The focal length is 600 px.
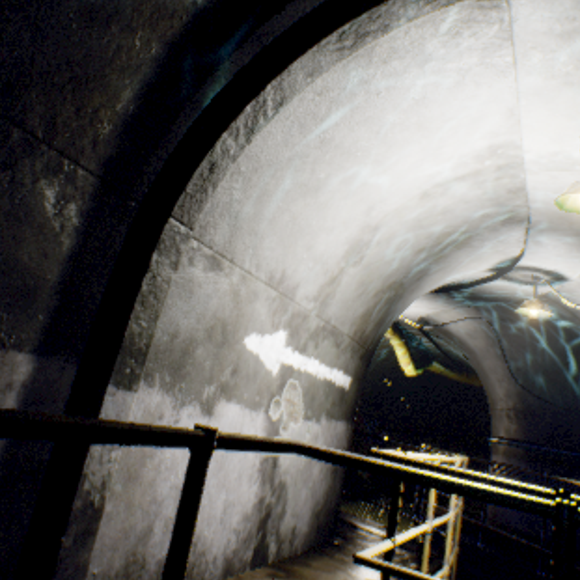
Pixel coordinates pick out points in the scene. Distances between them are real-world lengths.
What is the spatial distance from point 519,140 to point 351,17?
100 inches

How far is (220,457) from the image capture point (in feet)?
15.4

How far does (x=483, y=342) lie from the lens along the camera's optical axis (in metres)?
12.1

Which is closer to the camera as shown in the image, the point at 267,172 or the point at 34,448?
the point at 34,448

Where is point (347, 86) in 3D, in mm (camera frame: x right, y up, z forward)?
(382, 1363, 3850)

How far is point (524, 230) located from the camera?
23.2ft

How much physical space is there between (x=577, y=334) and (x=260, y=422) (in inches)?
264

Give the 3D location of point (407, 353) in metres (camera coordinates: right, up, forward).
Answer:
(2.92, -1.49, 15.48)

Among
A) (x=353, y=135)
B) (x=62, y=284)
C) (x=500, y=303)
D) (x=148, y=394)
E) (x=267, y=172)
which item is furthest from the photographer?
(x=500, y=303)

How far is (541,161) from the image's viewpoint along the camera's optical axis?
5.08 meters

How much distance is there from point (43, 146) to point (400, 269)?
196 inches

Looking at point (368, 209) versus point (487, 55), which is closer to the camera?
point (487, 55)

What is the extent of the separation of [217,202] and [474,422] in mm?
21557

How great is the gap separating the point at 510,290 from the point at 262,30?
7.33 meters

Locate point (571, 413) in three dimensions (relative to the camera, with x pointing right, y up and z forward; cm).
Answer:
(473, -200, 1068)

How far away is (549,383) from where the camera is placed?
11044 millimetres

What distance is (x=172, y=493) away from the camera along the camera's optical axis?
4.15 metres

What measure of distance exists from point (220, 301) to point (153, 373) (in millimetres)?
782

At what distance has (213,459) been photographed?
4.59m

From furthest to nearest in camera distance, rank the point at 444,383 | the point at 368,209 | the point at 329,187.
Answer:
the point at 444,383 > the point at 368,209 > the point at 329,187

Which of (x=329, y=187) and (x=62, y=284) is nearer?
(x=62, y=284)

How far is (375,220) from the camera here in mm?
5647

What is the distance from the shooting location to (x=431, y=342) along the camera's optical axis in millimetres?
16346
